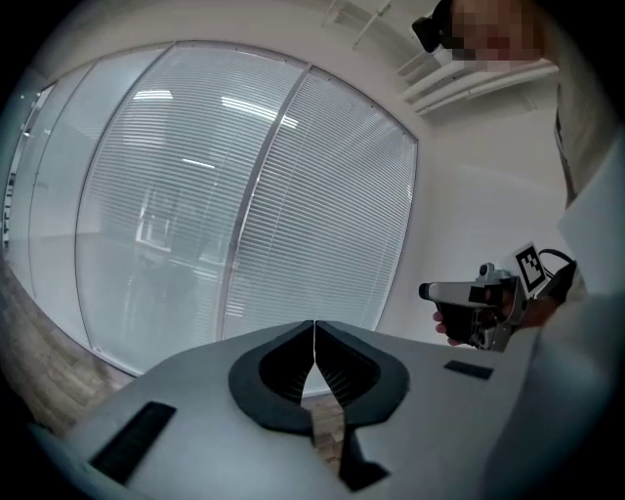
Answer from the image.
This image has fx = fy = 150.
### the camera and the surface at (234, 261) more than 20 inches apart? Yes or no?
Yes.

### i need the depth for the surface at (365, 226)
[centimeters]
Approx. 93.7 centimeters.

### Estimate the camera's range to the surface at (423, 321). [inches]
Approx. 32.4 inches.

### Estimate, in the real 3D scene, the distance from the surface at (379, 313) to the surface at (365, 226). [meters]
Approx. 0.734 meters.

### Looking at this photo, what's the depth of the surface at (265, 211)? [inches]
Approx. 27.9 inches.

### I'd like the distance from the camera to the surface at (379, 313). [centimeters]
Approx. 109.8 centimeters.

